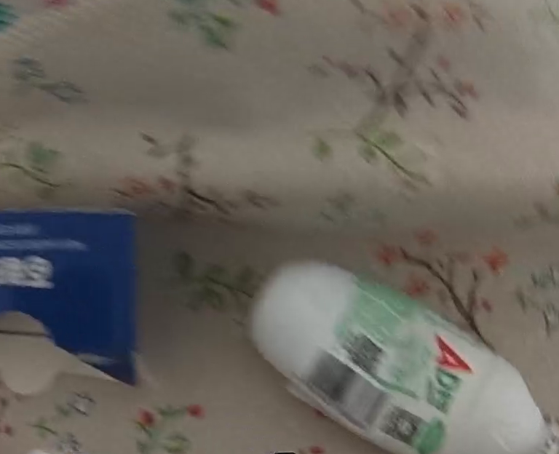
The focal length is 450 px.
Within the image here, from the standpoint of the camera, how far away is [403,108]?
14.7cm

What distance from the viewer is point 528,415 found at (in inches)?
5.33

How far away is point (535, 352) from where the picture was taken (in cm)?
17.0

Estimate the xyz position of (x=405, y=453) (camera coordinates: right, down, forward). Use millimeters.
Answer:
(43, 69, 137)

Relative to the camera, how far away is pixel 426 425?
0.14 m

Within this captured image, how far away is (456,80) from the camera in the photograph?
14.4cm

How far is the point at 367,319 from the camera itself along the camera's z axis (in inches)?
5.97

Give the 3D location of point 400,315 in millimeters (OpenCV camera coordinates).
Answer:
(41, 28, 154)

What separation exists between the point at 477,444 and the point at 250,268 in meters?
0.11

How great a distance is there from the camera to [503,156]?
0.489 ft

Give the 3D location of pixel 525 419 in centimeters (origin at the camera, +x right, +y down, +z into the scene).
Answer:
(8.4, 5.7, 13.5)

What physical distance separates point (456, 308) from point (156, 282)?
12.0 cm

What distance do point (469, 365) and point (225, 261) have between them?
0.10 m

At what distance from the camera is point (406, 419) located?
0.14 meters

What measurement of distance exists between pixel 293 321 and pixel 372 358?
0.091 feet

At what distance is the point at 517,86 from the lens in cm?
14.6
